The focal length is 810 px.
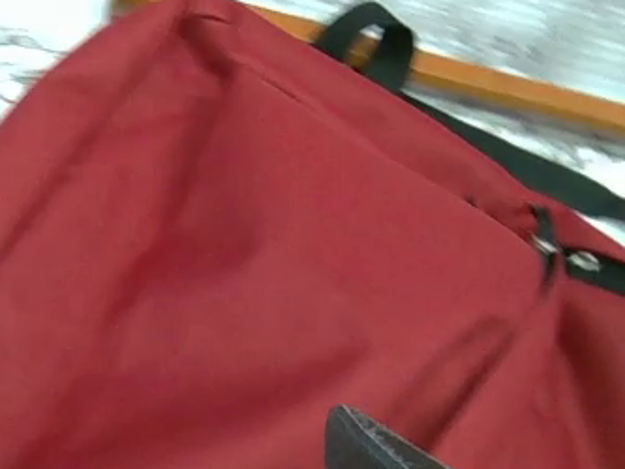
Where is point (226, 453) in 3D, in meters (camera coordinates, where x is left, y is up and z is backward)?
(0.027, -0.067, -0.246)

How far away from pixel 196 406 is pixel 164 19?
0.168 meters

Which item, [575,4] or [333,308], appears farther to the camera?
[575,4]

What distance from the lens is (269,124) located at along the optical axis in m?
0.335

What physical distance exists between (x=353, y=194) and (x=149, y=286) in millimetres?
90

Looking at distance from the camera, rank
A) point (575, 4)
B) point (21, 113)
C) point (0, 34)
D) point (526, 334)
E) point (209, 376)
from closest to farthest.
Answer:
point (209, 376) → point (21, 113) → point (526, 334) → point (0, 34) → point (575, 4)

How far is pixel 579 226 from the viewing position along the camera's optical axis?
0.435 metres

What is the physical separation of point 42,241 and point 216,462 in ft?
0.373

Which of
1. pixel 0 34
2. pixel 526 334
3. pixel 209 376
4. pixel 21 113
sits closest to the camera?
pixel 209 376

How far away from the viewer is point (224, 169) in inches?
12.61

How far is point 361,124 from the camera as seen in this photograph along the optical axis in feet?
1.281

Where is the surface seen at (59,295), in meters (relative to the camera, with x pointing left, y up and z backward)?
(0.095, -0.022, -0.294)

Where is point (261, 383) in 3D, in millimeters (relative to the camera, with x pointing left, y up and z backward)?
(17, -49, -265)

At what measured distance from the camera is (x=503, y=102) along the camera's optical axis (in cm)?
49.7

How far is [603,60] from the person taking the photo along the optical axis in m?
0.571

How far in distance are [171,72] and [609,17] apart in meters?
0.354

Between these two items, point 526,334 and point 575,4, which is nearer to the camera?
point 526,334

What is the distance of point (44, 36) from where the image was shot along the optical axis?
41.4cm

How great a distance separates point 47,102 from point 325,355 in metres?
0.147

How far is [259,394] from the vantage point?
0.261 meters

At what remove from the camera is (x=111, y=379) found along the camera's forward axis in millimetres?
284

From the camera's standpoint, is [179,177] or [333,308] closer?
[333,308]

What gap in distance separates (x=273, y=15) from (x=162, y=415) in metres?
0.255
